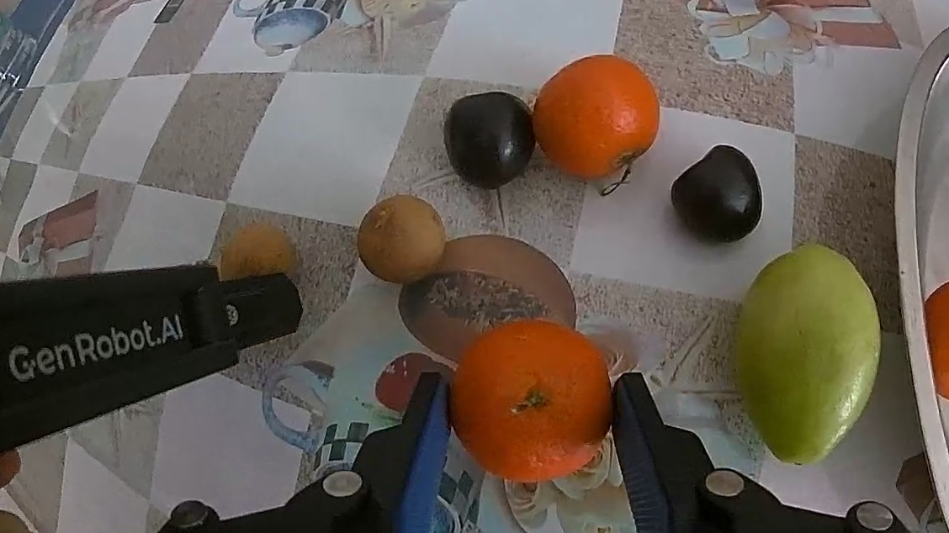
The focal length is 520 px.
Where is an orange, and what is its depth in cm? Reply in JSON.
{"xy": [530, 396], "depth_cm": 10.9}
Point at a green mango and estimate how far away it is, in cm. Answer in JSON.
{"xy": [806, 343], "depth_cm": 10.3}
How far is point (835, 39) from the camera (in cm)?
16.2
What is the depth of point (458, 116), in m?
0.147
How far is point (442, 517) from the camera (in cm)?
13.1
